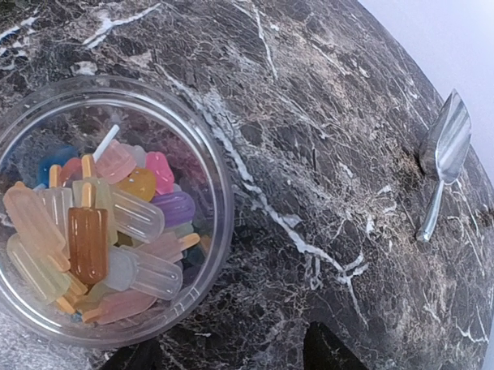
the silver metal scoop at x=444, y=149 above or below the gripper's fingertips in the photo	above
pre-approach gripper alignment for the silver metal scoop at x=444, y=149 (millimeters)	right by 218, up by 32
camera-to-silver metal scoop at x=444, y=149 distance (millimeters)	226
